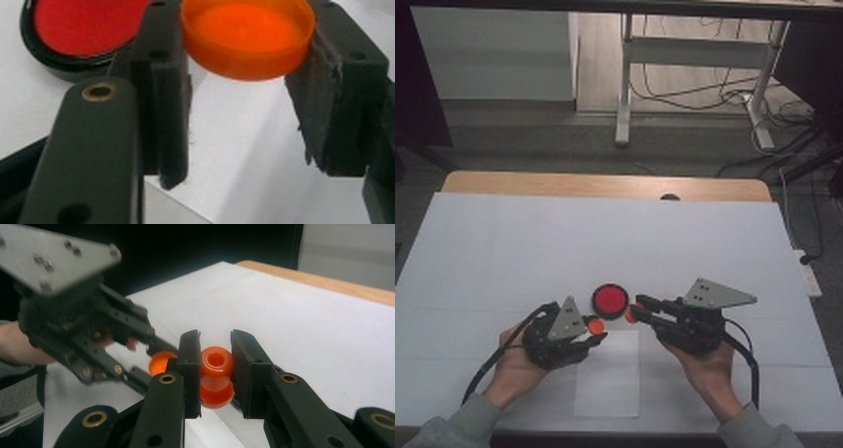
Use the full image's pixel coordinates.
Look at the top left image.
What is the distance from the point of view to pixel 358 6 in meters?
0.17

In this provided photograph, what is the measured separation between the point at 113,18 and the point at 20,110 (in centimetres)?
5.4

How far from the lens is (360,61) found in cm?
6.5

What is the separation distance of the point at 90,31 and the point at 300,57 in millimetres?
119

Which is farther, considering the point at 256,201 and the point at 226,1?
the point at 256,201

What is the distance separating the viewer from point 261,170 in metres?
0.15

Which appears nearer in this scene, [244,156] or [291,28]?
[291,28]

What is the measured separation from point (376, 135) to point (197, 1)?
4.2 cm

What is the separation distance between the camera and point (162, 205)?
15.2 centimetres

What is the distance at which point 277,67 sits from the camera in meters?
0.07

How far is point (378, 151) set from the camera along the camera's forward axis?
0.07 meters

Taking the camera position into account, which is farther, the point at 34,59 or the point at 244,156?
the point at 34,59

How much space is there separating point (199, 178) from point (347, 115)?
0.09 m

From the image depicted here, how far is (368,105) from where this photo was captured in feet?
0.23

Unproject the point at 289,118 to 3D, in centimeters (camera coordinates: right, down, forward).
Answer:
(3.4, 0.2, 15.8)

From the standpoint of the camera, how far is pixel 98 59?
16.6 cm

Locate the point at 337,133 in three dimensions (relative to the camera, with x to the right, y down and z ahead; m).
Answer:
(0.024, 0.004, 0.072)
